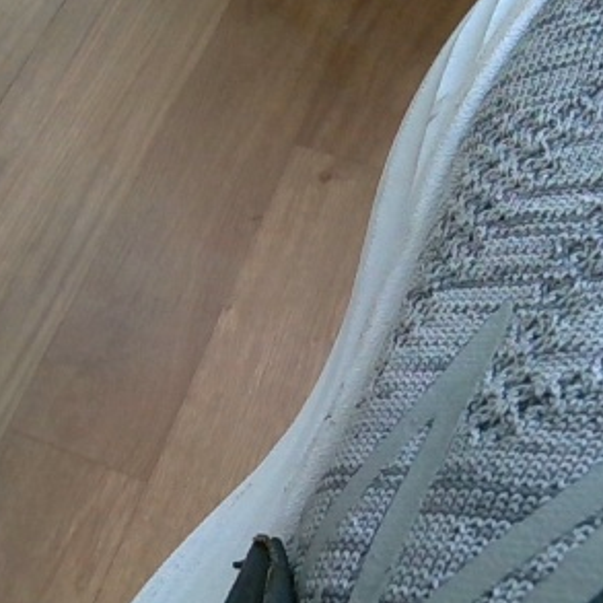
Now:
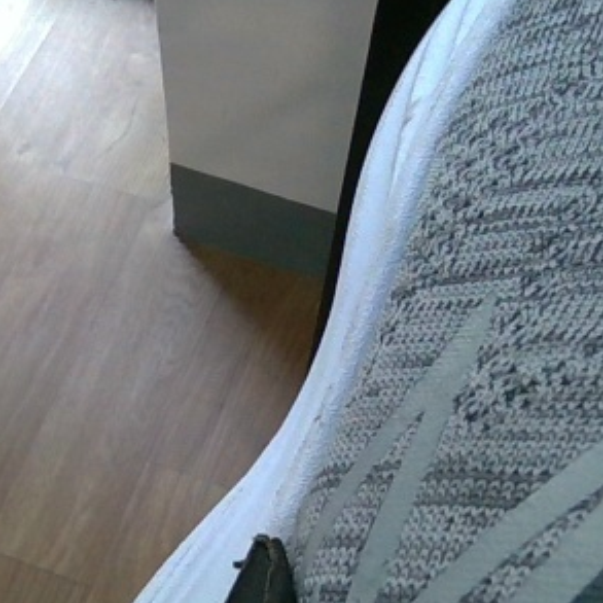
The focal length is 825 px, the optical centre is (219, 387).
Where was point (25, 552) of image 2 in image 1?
hidden
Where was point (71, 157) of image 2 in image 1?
hidden
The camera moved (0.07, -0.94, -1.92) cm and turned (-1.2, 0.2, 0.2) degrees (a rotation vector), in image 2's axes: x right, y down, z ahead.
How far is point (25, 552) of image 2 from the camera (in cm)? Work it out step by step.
In image 1: hidden, so can't triangulate
Depth ≈ 67.5 cm
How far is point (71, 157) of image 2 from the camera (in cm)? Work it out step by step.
In image 1: hidden, so can't triangulate
Depth ≈ 86.0 cm
